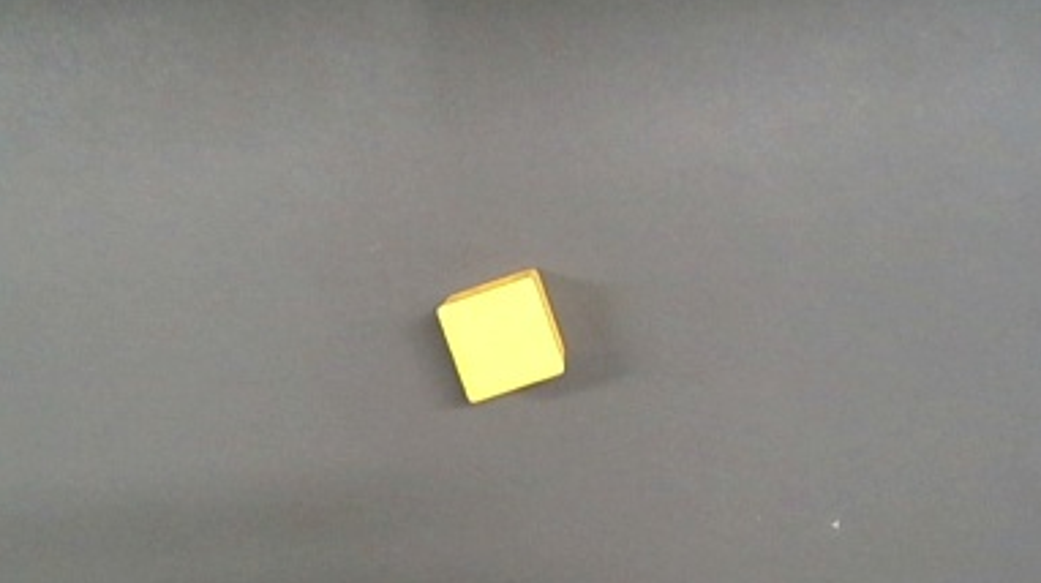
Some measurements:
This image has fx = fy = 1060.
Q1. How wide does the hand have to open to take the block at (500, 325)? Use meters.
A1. 0.053m

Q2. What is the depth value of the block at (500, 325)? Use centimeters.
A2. 51.0cm

